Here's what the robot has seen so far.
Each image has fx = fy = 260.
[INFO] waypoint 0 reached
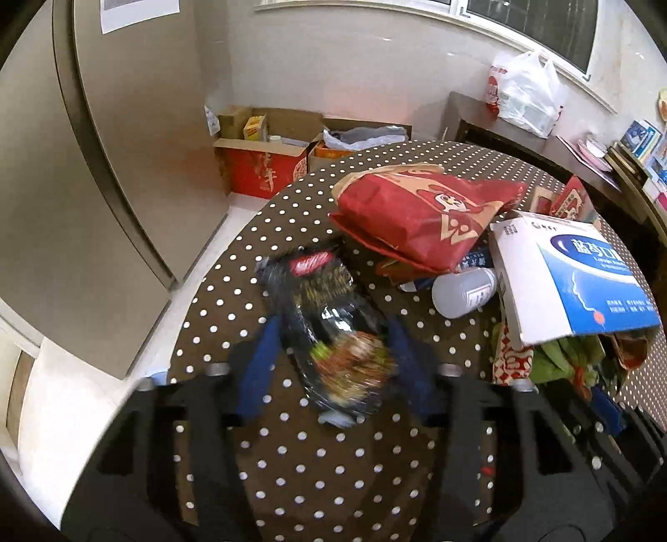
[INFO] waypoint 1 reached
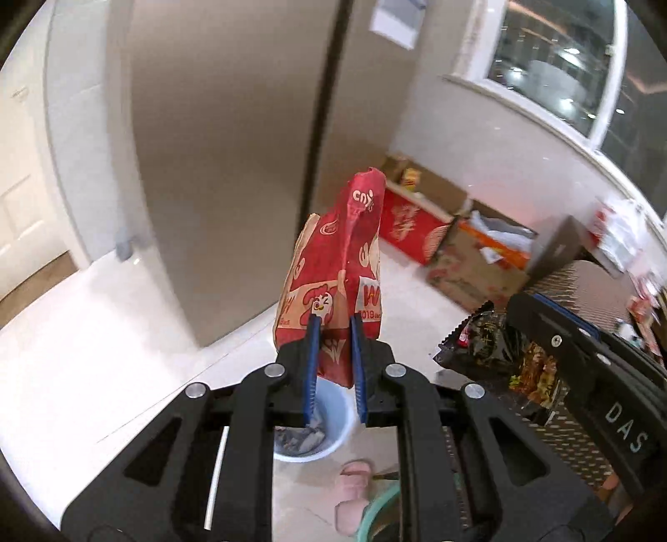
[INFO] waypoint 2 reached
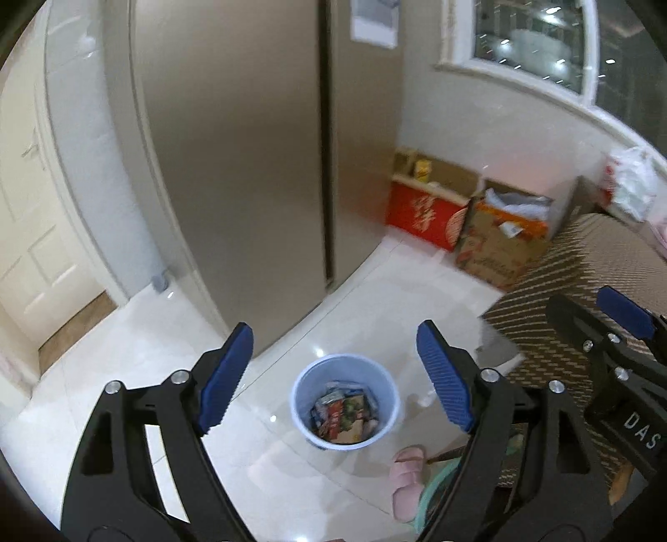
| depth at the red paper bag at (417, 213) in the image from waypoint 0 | 0.11m. |
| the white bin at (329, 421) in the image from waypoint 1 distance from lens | 0.56m. |
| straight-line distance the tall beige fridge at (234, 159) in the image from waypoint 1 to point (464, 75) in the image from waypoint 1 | 1.13m. |
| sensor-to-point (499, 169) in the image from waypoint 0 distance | 0.24m. |
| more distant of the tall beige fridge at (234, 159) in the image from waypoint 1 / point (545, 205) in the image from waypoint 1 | Point (545, 205) in the image from waypoint 1. |
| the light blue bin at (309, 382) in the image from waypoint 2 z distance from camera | 0.58m. |
